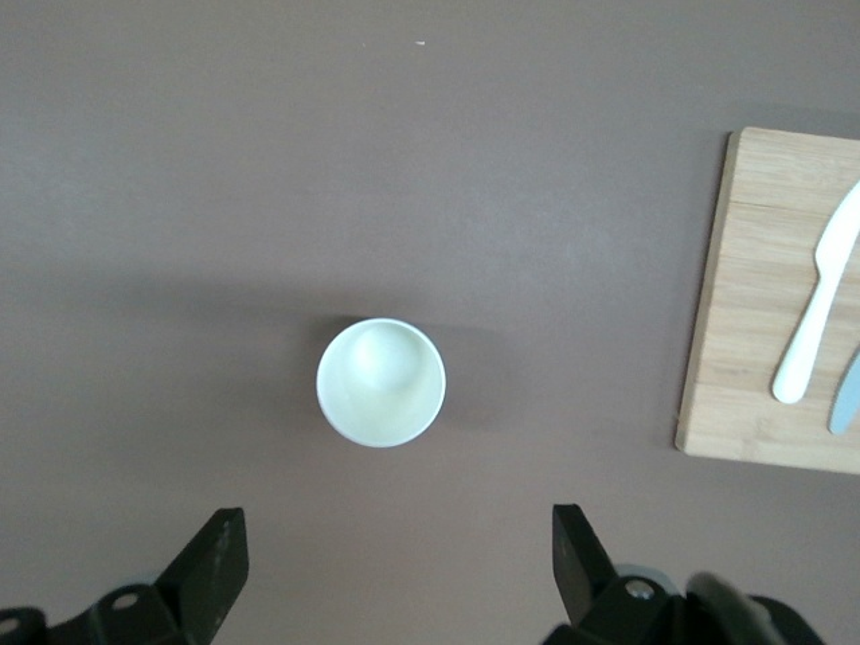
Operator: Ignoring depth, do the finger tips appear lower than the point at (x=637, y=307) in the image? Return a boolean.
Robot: True
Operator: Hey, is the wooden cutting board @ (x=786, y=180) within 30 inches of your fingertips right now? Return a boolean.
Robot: True
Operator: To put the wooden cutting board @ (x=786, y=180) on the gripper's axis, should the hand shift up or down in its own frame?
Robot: up
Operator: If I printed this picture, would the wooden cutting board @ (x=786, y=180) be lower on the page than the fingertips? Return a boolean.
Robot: False
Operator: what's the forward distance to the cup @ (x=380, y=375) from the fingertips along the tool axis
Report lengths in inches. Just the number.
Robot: 8.0
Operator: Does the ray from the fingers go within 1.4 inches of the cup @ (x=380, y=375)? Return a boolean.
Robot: True
